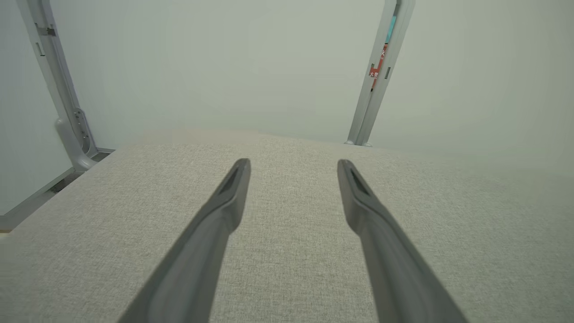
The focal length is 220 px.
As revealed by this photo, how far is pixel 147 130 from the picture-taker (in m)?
0.811

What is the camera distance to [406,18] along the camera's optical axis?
1.969 ft

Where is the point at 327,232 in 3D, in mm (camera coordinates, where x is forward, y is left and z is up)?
(250, -46, -90)

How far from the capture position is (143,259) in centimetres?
20.5

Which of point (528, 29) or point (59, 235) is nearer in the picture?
point (59, 235)

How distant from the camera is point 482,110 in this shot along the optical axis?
71.2 centimetres

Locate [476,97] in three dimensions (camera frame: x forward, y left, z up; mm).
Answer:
(692, -614, 185)

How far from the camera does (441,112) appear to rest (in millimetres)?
725

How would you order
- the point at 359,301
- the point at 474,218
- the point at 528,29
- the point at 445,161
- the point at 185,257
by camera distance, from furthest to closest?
1. the point at 528,29
2. the point at 445,161
3. the point at 474,218
4. the point at 359,301
5. the point at 185,257

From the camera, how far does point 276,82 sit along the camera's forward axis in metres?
0.705

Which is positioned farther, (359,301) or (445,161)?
(445,161)

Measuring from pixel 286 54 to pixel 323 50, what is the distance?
11.3 centimetres

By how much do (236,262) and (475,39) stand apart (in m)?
0.840

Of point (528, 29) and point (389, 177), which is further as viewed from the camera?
point (528, 29)

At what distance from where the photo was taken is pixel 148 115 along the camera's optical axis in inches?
30.95

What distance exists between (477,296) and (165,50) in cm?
86.9

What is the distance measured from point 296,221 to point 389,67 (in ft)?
2.011

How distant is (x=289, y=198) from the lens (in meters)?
0.291

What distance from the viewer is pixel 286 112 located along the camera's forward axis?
753 millimetres

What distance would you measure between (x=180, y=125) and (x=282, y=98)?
1.285ft

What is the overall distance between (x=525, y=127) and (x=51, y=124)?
156.8cm

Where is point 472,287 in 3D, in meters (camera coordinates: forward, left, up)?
(0.211, -0.187, -0.136)

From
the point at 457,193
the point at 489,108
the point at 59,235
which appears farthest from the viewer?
the point at 489,108
